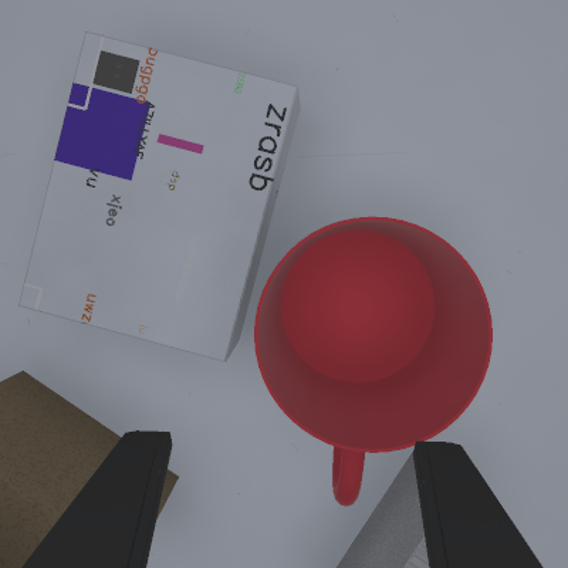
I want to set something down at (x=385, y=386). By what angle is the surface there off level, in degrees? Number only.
82
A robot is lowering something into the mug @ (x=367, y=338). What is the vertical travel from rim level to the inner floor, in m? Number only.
0.08
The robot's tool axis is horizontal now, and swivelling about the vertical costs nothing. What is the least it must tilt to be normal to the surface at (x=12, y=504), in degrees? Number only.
90
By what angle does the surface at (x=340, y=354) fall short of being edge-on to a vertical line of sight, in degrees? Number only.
90
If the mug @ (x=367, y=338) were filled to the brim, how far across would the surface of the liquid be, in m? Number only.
0.09
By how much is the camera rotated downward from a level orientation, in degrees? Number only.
83
